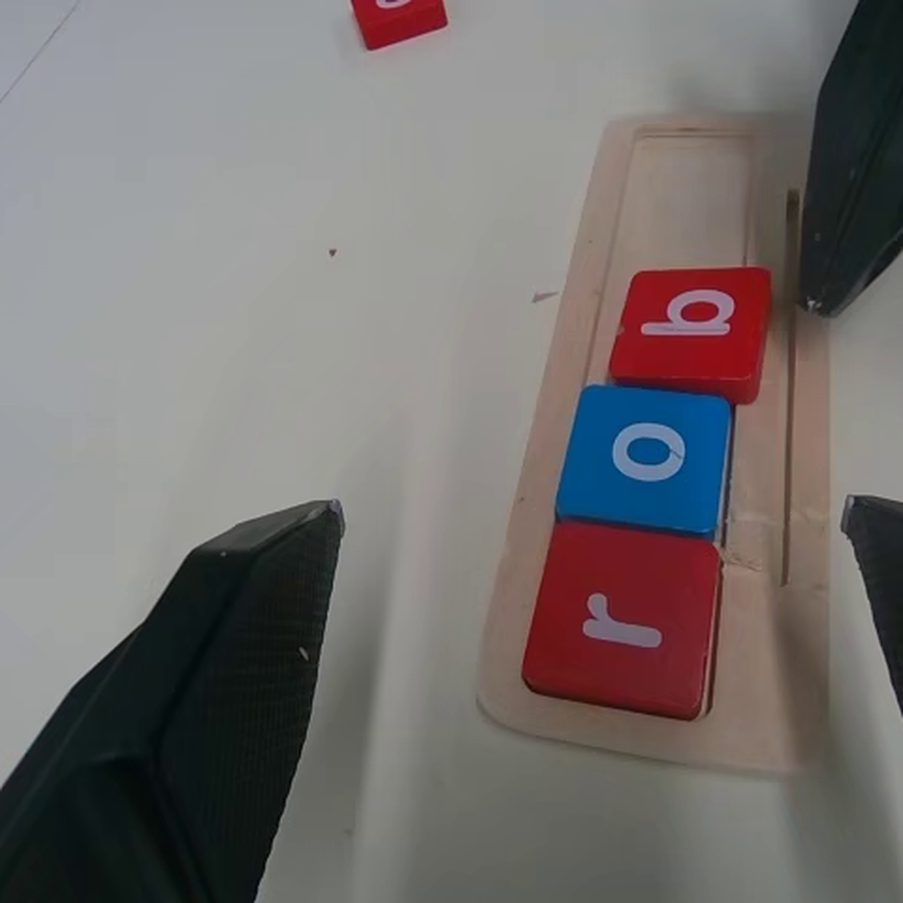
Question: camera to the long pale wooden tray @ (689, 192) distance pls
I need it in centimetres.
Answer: 18.5 centimetres

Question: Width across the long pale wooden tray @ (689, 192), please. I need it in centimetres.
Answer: 5.7 centimetres

